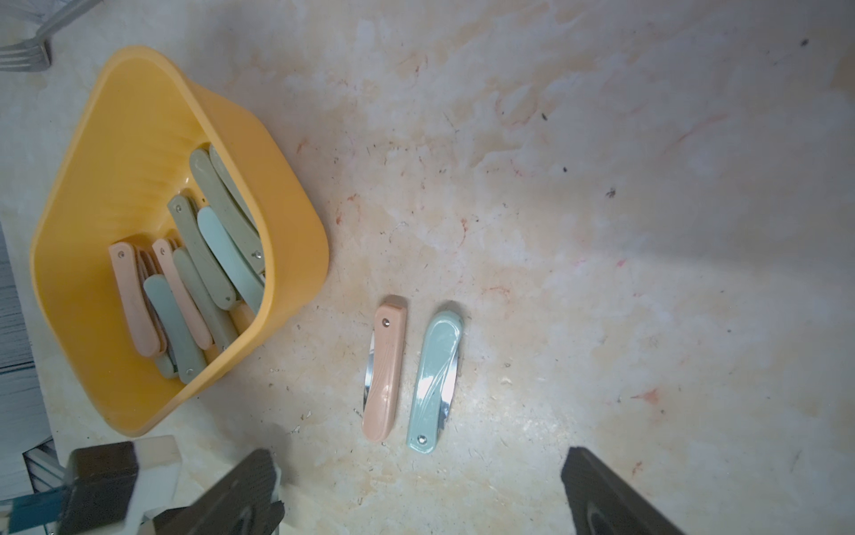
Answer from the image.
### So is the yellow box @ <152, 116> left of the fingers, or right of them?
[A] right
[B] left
B

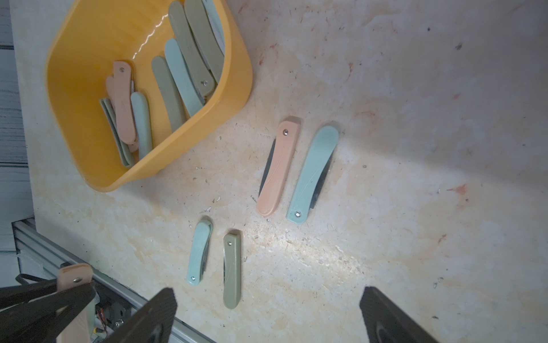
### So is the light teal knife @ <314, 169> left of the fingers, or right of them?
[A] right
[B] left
A

